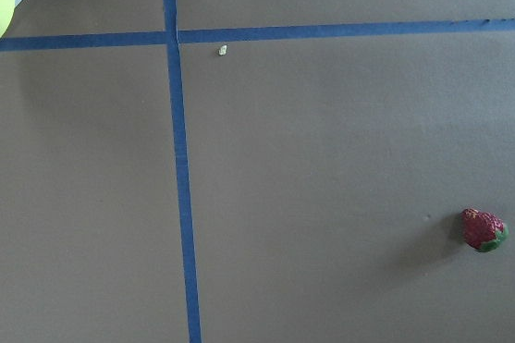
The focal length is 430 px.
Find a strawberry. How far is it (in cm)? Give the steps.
Location: (485, 231)
Edge pixels: (484, 213), (484, 251)
Size in pixels = 251 − 213 = 38 px
True size ≈ 3.2 cm
Depth = focal length × true size / size in pixels = 430 × 3.2 / 38 = 36.2 cm
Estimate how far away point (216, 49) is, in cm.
33.9
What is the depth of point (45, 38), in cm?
32.7
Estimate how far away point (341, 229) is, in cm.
36.2
